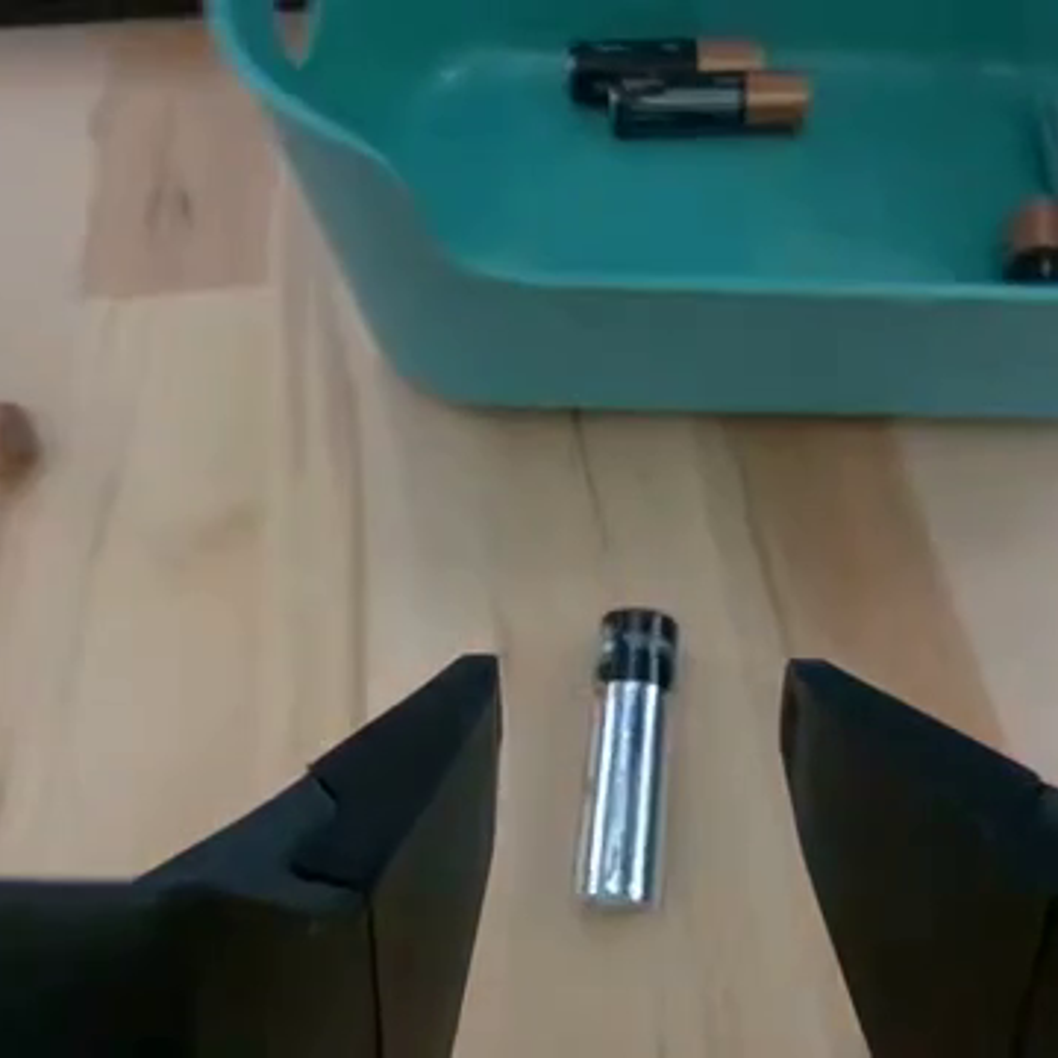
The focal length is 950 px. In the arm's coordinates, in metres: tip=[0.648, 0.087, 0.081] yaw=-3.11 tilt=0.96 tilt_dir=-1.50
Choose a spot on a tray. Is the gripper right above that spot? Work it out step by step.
Tray: at (794, 295)
Going straight down, the gripper lands at: (648, 847)
Offset right in the picture ≈ 0.027 m
Offset up in the picture ≈ 0.073 m
Picture right, in the arm's axes = (cos(yaw), sin(yaw)) = (cos(-3.11), sin(-3.11)) = (-1.000, -0.032)
Picture up, in the arm's axes = (-sin(yaw), cos(yaw)) = (0.032, -1.000)
Move = offset right * picture right + offset up * picture up = 0.027 * (-1.000, -0.032) + 0.073 * (0.032, -1.000) = (-0.025, -0.074) m
New position = tip + move = (0.648, 0.087) + (-0.025, -0.074) = (0.623, 0.013) m
Length of the move = sqrt((-0.025)^2 + (-0.074)^2) = 0.078 m
Lined up (within 0.02 m)? 0.078 >= 0.02, so no
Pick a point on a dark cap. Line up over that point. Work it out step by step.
Dark cap: at (636, 648)
Going straight down, the gripper lands at: (648, 847)
Offset right in the picture ≈ 0.000 m
Offset up in the picture ≈ 0.033 m
Picture right, in the arm's axes = (cos(yaw), sin(yaw)) = (cos(-3.11), sin(-3.11)) = (-1.000, -0.032)
Picture up, in the arm's axes = (-sin(yaw), cos(yaw)) = (0.032, -1.000)
Move = offset right * picture right + offset up * picture up = 0.000 * (-1.000, -0.032) + 0.033 * (0.032, -1.000) = (0.001, -0.033) m
New position = tip + move = (0.648, 0.087) + (0.001, -0.033) = (0.649, 0.054) m
Length of the move = sqrt(0.001^2 + (-0.033)^2) = 0.033 m
Already lined up (within 0.02 m)? 0.033 >= 0.02, so no
